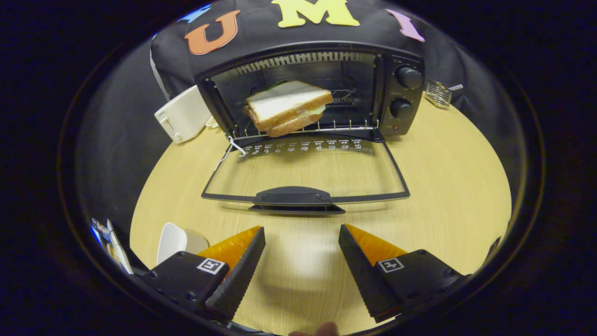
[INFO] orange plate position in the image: Not visible.
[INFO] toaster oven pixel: (403, 93)
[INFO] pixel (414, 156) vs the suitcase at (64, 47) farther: Can't see any suitcase.
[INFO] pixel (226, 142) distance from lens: 32 centimeters.
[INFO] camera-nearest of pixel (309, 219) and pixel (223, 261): Pixel (223, 261).
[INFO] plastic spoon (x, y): Not in this picture.
